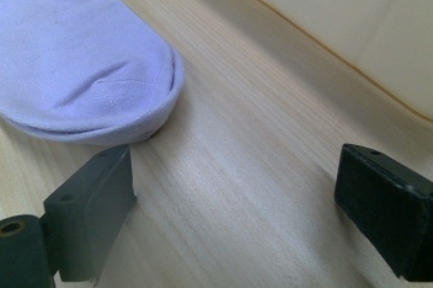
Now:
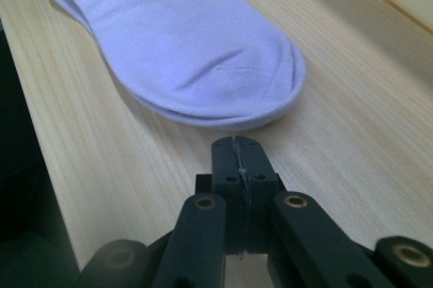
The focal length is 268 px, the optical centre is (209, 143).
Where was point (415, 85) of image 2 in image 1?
[292, 81]
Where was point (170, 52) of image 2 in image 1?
[53, 67]
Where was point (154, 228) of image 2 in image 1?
hidden
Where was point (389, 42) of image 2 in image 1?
[269, 45]
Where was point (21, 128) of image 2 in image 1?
out of view
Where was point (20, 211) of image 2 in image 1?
out of view
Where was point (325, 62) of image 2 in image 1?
[212, 66]
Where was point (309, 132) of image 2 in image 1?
[196, 133]
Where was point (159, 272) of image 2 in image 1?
on the gripper
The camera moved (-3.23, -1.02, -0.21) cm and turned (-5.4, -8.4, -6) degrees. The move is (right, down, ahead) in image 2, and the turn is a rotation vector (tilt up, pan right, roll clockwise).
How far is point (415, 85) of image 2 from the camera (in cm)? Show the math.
Same point in image 1: (292, 81)
Lens distortion: small
With the camera's turn undone = (292, 81) rotated by (5.4, 8.4, 6) degrees = (348, 61)
Shift in x = 348 - 415 = -67 px
Pixels from centre = 348 - 209 = 139 px
Depth = (focal length * move right - pixels from centre * move ahead) / shift = (268 * (-3.23) - 139 * (-0.21)) / (-67) = (-865.64 - (-29.19)) / (-67) = -836.45 / (-67) = 12.5 cm
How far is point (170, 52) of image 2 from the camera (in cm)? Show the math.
Same point in image 1: (53, 67)
Lens distortion: small
With the camera's turn undone = (53, 67) rotated by (5.4, 8.4, 6) degrees = (107, 32)
Shift in x = 107 - 170 = -63 px
Pixels from centre = 107 - 209 = -102 px
Depth = (focal length * move right - pixels from centre * move ahead) / shift = (268 * (-3.23) - (-102) * (-0.21)) / (-63) = (-865.64 - 21.42) / (-63) = -887.06 / (-63) = 14.1 cm
